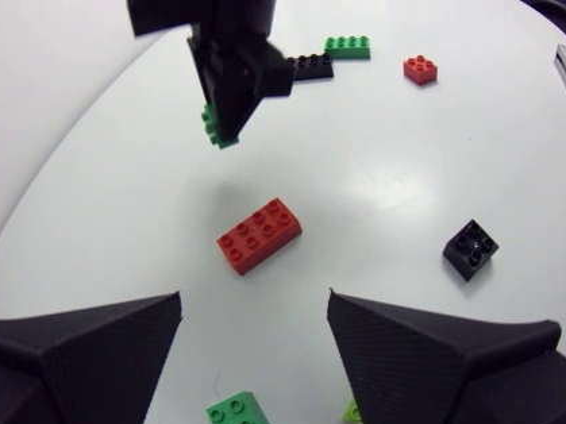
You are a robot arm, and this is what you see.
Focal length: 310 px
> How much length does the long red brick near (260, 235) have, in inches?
Maybe 2.4in.
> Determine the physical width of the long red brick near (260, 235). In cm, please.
Approximately 3.7cm.
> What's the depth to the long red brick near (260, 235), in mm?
That's 243mm.
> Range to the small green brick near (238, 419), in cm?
Maybe 17.3cm.
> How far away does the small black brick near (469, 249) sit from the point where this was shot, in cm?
Somewhere near 17.8cm.
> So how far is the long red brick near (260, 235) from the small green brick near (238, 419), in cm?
It comes to 14.0cm.
